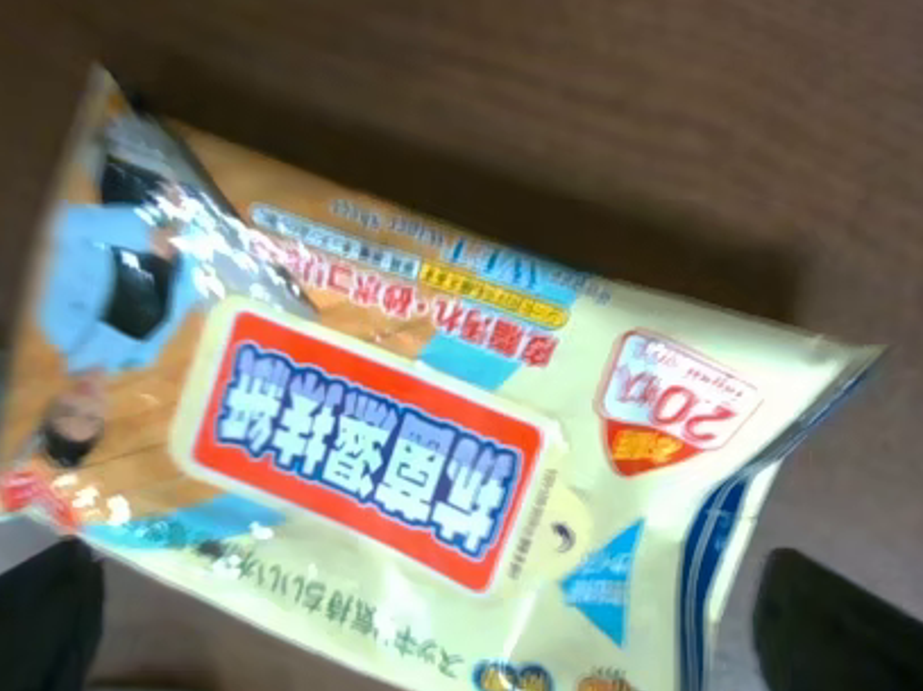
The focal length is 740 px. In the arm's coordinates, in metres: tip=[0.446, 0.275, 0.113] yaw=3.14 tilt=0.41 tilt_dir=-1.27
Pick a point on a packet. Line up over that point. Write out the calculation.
Packet: pixel (418, 440)
Spot straight below the gripper: (470, 443)
Offset right in the image: about -0.013 m
Offset up in the image: about 0.000 m
Image right, in the arm's axes = (cos(yaw), sin(yaw)) = (cos(3.14), sin(3.14)) = (-1.000, 0.002)
Image up, in the arm's axes = (-sin(yaw), cos(yaw)) = (-0.002, -1.000)
Move = offset right * image right + offset up * image up = -0.013 * (-1.000, 0.002) + 0.000 * (-0.002, -1.000) = (0.013, 0.000) m
Goal = tip + move = (0.446, 0.275) + (0.013, 0.000) = (0.459, 0.275) m
Distance to move = sqrt(0.013^2 + 0.000^2) = 0.013 m
Lined up to begin with (within 0.02 m)? 0.013 < 0.02, so yes
